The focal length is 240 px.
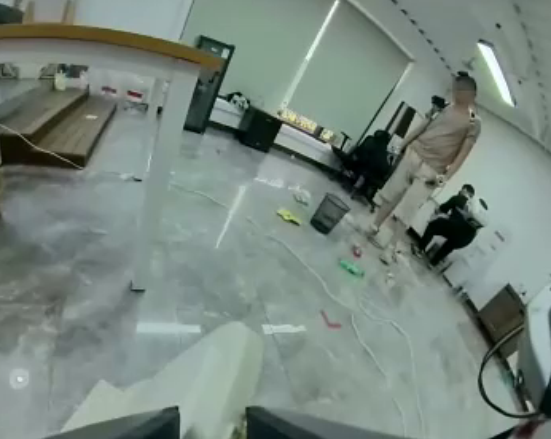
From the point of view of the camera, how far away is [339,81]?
153.45 inches

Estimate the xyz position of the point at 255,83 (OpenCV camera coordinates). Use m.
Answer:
(-0.209, -1.973, 3.473)

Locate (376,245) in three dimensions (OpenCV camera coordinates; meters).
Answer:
(1.094, 0.246, 2.631)

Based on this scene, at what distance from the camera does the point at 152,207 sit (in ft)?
1.999

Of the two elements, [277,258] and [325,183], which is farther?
[325,183]

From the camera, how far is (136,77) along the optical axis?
2609 millimetres

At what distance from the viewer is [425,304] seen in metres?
2.184

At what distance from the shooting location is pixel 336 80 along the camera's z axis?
12.674ft

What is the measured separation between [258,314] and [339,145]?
4060 millimetres

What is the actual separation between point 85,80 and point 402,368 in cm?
408.6

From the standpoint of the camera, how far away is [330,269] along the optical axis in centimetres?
165.1

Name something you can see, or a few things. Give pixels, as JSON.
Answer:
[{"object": "lid", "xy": [225, 366]}]

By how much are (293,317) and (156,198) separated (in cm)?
82.1

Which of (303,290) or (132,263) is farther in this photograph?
(303,290)

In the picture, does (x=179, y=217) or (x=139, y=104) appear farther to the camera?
(x=139, y=104)

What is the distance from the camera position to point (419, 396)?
3.625ft

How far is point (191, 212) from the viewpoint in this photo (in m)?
1.383

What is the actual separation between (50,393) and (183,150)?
2200 millimetres
